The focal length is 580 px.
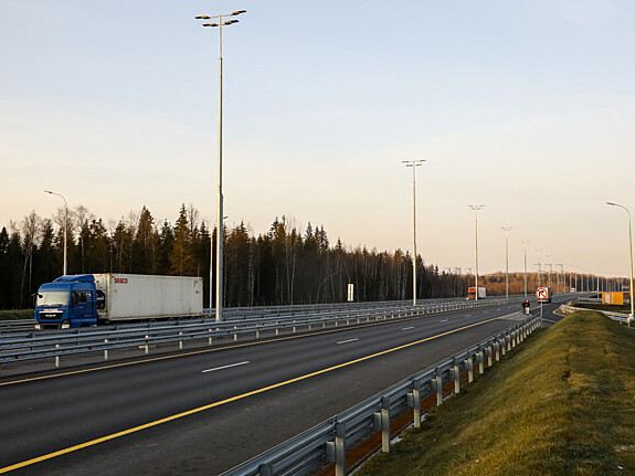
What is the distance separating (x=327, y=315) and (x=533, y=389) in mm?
29661

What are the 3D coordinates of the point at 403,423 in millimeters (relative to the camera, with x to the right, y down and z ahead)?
(1709, 3683, 11505)

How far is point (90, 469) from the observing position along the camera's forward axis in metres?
8.01

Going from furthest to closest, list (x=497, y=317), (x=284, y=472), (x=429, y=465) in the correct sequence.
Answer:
(x=497, y=317)
(x=429, y=465)
(x=284, y=472)

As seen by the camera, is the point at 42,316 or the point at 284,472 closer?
the point at 284,472

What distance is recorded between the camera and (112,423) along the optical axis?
10823mm

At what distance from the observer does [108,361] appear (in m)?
20.4

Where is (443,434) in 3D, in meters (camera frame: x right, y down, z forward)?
(2.15, 3.36, 9.91)

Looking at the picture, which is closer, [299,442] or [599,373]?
[299,442]

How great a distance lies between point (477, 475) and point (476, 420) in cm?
404

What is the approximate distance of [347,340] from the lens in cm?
2903

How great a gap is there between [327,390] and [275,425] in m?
3.95

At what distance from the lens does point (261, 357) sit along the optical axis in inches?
851

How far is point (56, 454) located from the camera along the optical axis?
8722mm

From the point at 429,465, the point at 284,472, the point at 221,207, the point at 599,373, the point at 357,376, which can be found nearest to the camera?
the point at 284,472

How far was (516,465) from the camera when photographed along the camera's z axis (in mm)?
6509

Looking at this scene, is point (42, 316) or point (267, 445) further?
point (42, 316)

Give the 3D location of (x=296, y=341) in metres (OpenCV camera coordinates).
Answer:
(-1.03, 5.10, 28.48)

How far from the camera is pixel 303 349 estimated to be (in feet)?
80.6

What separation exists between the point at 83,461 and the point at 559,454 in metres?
6.47

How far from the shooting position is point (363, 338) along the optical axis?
99.6ft

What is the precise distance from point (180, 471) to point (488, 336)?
87.2 feet

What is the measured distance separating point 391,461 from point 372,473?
0.67m
